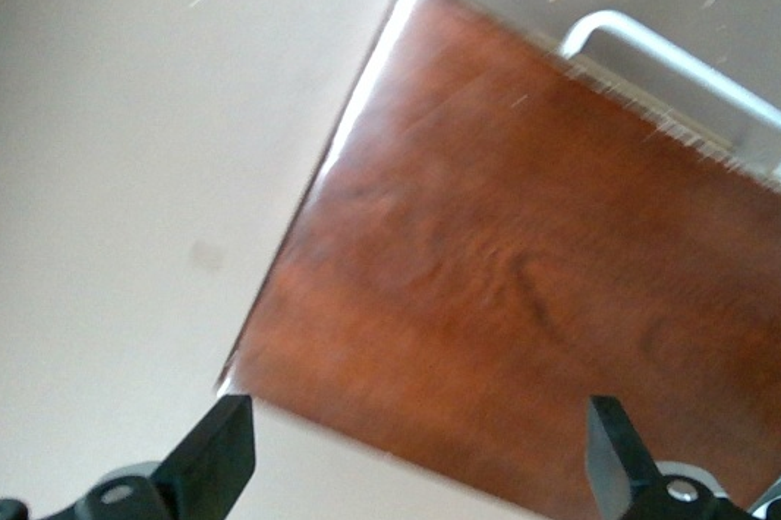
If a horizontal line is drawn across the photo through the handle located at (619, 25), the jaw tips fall below it.
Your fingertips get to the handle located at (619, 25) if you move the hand 14.3 centimeters to the right, 18.1 centimeters up and 31.5 centimeters forward.
